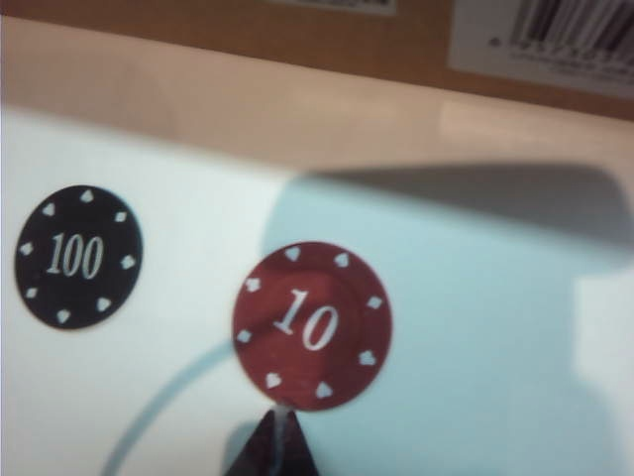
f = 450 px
<question>Could you tell me whether the red chip @ 313,316 would fit into a gap 92mm wide?</question>
<answer>yes</answer>
<question>Looking at this photo, what's the depth of the black chip @ 80,247? A rough figure will do.</question>
<answer>121mm</answer>
<question>What's the 3D distance the red chip @ 313,316 to the black chip @ 80,247? A rough figure will do.</question>
<answer>66mm</answer>
